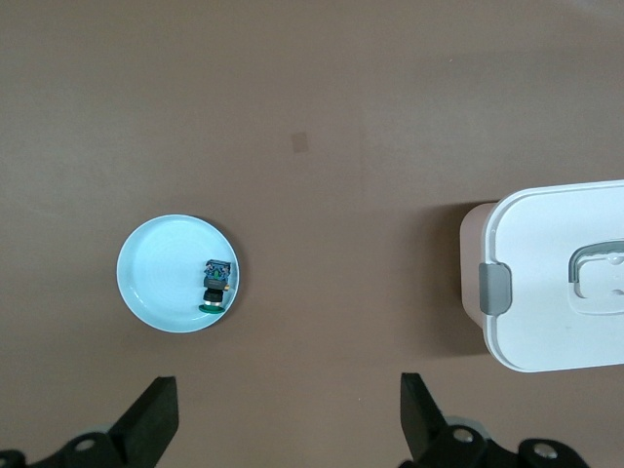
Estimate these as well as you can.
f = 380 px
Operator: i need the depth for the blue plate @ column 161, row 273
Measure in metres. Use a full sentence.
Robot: The distance from the camera to the blue plate @ column 161, row 273 is 0.590 m.
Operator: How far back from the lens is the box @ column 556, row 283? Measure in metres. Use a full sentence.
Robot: From where the picture was taken, the box @ column 556, row 283 is about 0.466 m away.
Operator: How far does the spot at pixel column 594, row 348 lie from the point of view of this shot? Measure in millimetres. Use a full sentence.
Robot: The camera is separated from the spot at pixel column 594, row 348 by 477 mm.
